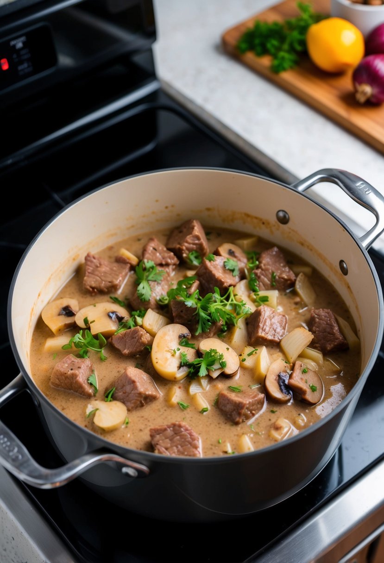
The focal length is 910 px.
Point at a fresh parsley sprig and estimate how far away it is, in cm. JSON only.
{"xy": [87, 343], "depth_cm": 73.6}
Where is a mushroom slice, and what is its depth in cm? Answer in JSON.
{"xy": [171, 352], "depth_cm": 72.2}
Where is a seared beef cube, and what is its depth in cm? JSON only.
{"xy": [175, 440], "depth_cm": 65.5}
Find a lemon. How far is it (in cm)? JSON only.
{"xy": [335, 45], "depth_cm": 92.1}
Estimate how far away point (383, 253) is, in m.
0.807
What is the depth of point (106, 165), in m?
0.911
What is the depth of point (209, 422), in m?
0.686
